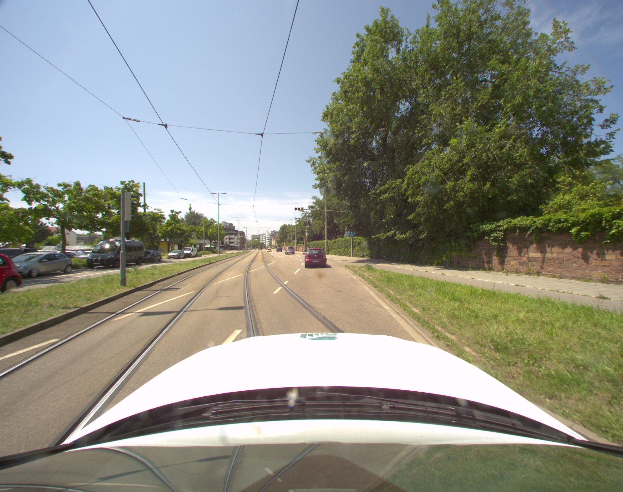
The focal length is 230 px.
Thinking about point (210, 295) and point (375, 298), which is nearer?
point (375, 298)

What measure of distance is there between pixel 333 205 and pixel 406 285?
4248 cm

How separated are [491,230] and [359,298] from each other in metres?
8.52

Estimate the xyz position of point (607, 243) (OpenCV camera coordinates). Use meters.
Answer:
(9.64, -0.04, 7.70)

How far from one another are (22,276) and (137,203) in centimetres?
2585

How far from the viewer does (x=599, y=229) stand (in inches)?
308

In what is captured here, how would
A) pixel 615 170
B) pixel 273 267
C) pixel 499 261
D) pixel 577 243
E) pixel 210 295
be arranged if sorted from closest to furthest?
pixel 210 295, pixel 577 243, pixel 499 261, pixel 273 267, pixel 615 170

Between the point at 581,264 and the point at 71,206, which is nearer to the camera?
the point at 581,264

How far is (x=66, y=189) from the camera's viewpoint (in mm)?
18642

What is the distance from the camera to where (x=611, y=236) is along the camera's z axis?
7.54m

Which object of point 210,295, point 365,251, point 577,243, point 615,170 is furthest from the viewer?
point 615,170

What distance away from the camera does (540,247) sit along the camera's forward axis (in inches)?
377

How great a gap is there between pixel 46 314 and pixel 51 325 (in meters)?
0.88

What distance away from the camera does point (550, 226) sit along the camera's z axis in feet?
29.6

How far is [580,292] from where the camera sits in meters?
6.75

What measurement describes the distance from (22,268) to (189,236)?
40.9 m

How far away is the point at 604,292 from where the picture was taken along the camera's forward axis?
653 cm

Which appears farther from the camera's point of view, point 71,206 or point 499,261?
point 71,206

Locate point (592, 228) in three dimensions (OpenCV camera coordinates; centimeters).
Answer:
(942, -54, 794)

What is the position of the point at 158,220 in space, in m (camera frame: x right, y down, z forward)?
(-19.70, -3.00, 29.26)

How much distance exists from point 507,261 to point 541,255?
1394 mm

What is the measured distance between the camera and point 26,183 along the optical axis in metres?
16.8

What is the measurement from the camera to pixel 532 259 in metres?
9.87
